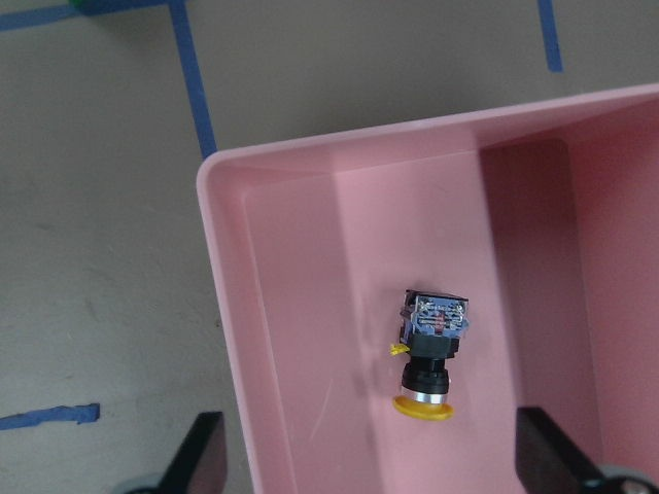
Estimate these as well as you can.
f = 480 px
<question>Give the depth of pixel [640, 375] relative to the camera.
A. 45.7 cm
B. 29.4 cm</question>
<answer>B</answer>
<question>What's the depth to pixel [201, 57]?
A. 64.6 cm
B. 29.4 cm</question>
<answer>B</answer>
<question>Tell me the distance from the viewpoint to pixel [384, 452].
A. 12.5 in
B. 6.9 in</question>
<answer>A</answer>
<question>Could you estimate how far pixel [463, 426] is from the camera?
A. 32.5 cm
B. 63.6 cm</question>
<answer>A</answer>
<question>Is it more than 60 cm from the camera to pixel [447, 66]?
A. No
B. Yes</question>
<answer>A</answer>
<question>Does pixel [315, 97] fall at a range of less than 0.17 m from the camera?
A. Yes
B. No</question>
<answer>B</answer>
